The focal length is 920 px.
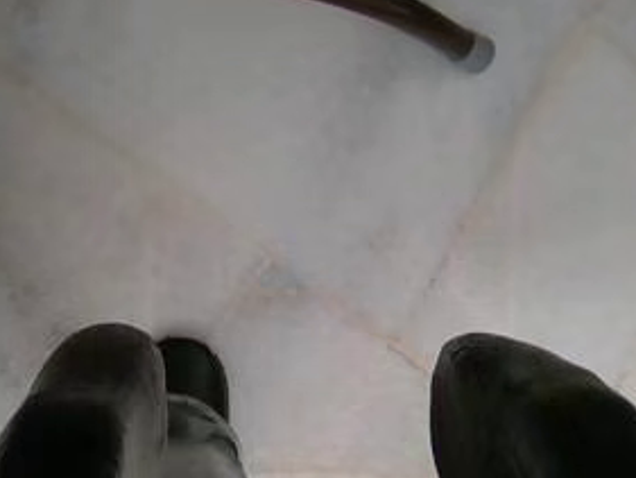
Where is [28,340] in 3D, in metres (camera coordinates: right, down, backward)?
(-0.205, 0.072, -0.626)

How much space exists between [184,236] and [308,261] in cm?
9.0

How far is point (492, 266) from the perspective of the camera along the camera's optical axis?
662 mm

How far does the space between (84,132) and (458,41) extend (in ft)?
0.868

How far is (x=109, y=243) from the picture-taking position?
0.637 meters

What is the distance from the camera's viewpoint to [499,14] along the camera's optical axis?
67.8cm

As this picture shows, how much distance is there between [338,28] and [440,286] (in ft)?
0.647

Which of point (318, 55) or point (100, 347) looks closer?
point (100, 347)

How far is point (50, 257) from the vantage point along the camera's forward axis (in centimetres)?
63.2

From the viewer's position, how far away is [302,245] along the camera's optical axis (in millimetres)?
649

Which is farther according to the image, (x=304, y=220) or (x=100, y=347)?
(x=304, y=220)

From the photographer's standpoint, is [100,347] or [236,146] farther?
[236,146]

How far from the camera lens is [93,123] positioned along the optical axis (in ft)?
2.106

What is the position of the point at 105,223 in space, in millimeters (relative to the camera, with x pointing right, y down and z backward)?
(-151, -11, -637)

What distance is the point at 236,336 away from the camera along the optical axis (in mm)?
640

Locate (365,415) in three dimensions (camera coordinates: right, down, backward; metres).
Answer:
(0.033, 0.125, -0.644)

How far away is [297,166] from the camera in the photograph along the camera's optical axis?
65.3cm

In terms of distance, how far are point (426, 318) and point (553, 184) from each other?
5.19 inches

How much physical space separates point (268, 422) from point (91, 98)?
261 mm

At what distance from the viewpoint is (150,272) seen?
2.093ft
